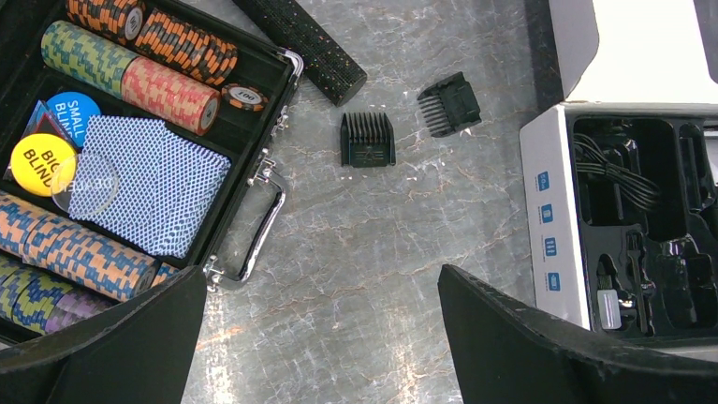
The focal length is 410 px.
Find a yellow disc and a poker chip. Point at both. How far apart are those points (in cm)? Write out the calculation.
Yellow disc: at (41, 150), depth ≈ 31.9 cm
Poker chip: at (173, 42), depth ≈ 32.6 cm
Difference in the image plane ≈ 13.5 cm
Depth difference = 32.6 - 31.9 = 0.7 cm
Total distance = sqrt(difference in the image plane^2 + depth difference^2) = sqrt(13.5^2 + 0.7^2) = 13.5 cm
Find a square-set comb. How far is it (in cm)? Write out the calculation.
Position in the image: (448, 103)
Edge pixels: (424, 116), (473, 95)
Size in pixels = sqrt((473 - 424)^2 + (116 - 95)^2) = 53 px
True size ≈ 4.7 cm
Distance = focal length * true size / size in pixels = 410 * 4.7 / 53 = 36.4 cm
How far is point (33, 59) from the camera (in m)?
0.316
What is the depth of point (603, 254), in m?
0.330
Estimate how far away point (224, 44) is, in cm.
33.6
